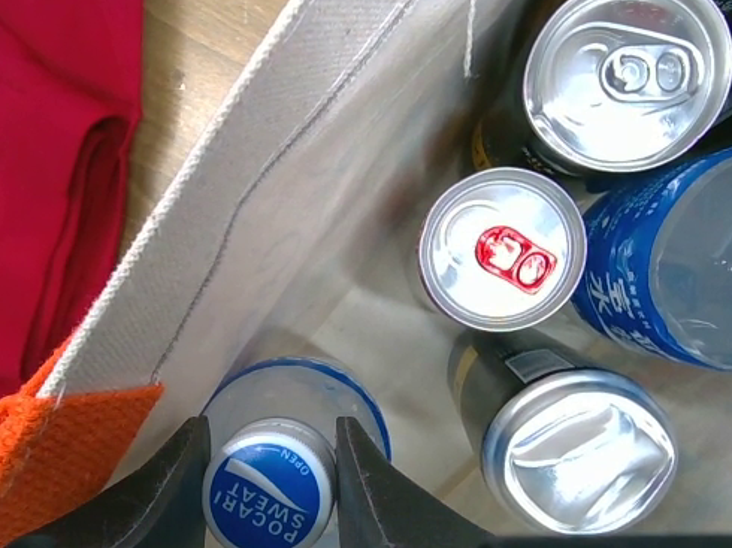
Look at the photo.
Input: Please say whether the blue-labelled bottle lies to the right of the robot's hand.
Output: Yep.
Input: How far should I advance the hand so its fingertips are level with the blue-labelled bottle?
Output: 29 mm.
